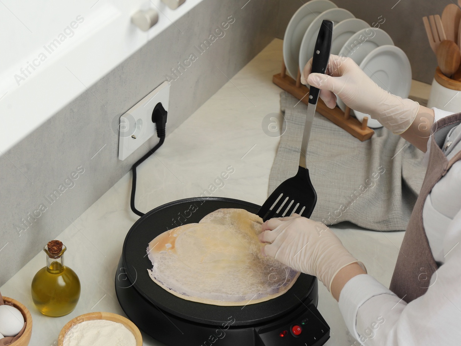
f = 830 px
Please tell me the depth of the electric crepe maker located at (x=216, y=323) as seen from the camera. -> Looks like 115.6 centimeters.
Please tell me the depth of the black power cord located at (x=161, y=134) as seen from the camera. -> Looks like 157.1 centimeters.
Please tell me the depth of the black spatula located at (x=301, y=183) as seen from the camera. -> Looks like 128.6 centimeters.
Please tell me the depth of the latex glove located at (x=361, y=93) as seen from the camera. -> Looks like 129.8 centimeters.
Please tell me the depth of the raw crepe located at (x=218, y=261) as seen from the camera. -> Looks like 125.8 centimeters.
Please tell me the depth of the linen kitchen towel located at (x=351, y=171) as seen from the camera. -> Looks like 158.0 centimeters.
